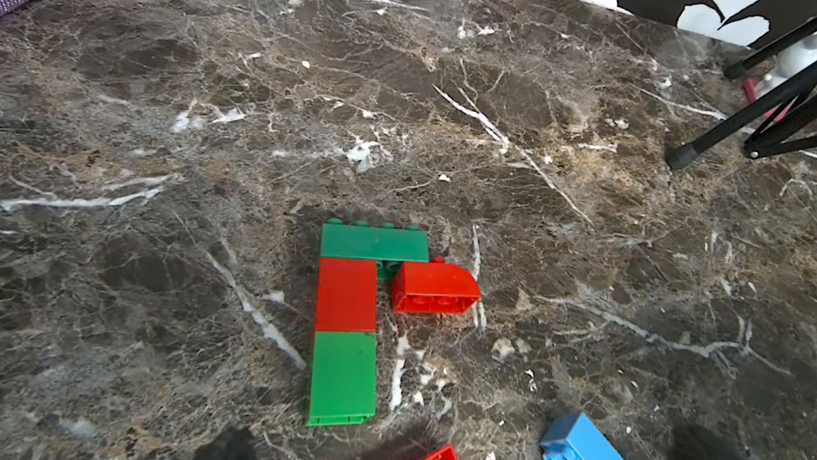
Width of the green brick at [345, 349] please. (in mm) The green brick at [345, 349]: about 31 millimeters.
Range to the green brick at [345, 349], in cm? Looks like 23.6 centimeters.
